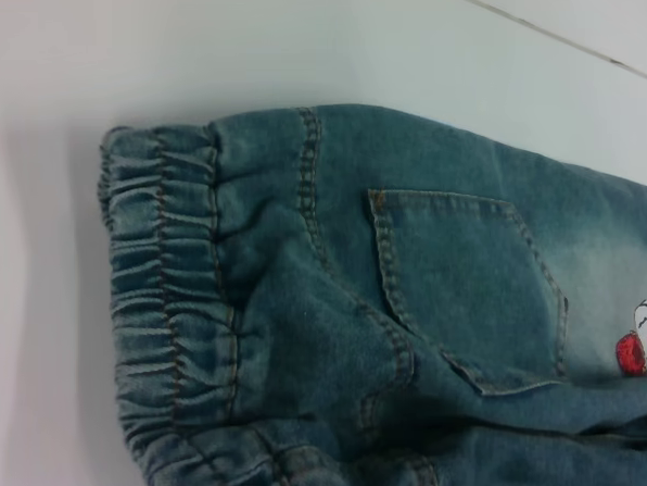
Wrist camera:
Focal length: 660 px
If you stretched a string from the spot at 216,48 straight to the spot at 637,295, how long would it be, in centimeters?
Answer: 30.5 centimeters
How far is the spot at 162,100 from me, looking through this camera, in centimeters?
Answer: 28.2 centimeters
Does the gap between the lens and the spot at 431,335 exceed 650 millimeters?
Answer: no
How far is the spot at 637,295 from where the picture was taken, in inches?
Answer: 17.0 inches
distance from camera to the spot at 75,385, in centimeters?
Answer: 22.2 centimeters
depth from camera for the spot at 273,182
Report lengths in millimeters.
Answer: 287 millimeters
